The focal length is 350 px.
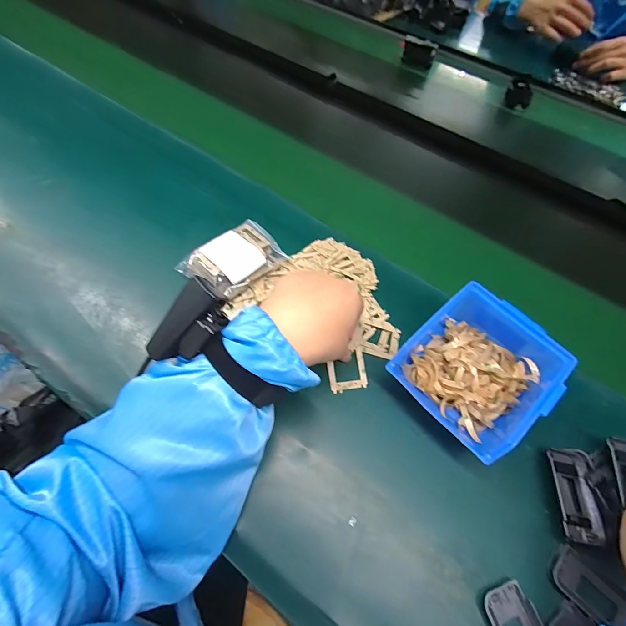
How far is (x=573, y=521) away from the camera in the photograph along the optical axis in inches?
11.87

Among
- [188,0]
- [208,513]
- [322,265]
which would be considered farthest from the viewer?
[188,0]

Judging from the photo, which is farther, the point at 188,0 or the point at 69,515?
the point at 188,0

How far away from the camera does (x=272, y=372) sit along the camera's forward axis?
24.7 centimetres

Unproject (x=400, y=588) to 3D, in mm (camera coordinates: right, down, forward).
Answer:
(71, 225, 284)

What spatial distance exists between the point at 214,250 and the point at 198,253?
2.0cm

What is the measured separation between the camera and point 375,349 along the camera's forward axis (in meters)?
0.390

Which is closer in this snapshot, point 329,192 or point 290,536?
point 290,536

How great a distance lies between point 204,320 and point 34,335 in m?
0.243

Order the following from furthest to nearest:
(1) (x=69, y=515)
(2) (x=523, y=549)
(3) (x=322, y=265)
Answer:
1. (3) (x=322, y=265)
2. (2) (x=523, y=549)
3. (1) (x=69, y=515)

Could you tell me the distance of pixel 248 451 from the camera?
0.264 meters

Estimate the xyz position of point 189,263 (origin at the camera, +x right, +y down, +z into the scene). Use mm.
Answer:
(-146, -58, 411)

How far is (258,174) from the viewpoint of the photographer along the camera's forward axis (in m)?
0.762

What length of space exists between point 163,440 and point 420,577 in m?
0.239

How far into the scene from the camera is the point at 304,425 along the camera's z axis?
34.7cm

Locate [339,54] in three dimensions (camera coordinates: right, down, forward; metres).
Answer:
(0.077, -0.750, 1.007)

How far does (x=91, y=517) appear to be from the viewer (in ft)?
0.787

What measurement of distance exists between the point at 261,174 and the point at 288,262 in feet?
1.356

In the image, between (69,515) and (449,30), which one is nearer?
(69,515)

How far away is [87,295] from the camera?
402 mm

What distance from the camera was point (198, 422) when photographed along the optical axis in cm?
24.7

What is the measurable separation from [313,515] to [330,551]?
0.030 metres

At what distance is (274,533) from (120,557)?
122mm
